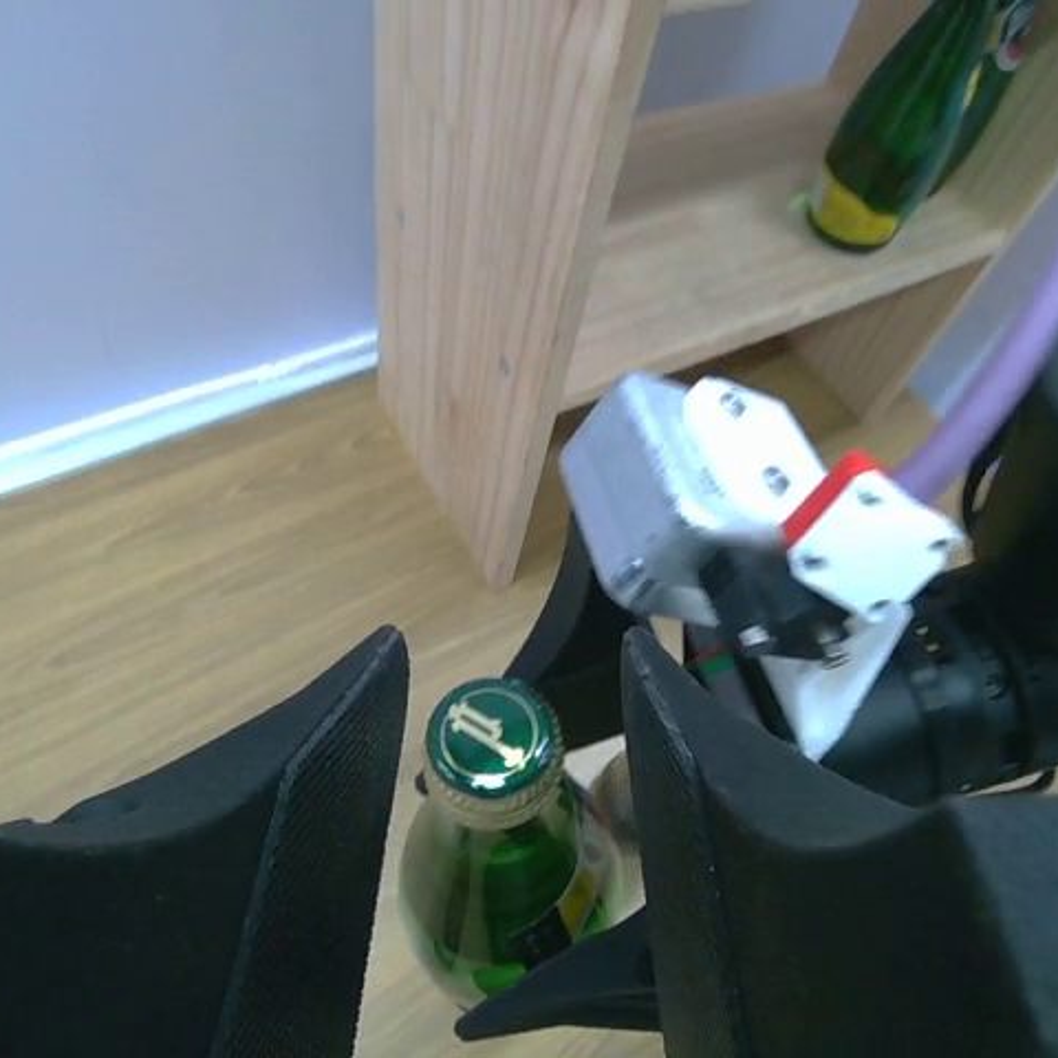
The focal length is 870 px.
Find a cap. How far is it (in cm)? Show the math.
Location: (492, 743)
Edge pixels: (494, 679), (494, 827)
Size in pixels = 827 - 679 = 148 px
True size: about 3.0 cm
Distance from the camera = focal length * true size / size in pixels = 870 * 3.0 / 148 = 17.6 cm
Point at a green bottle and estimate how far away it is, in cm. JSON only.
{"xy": [1003, 56], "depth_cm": 51.5}
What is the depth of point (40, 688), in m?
0.547
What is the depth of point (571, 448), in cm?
17.4
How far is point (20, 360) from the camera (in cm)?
58.4
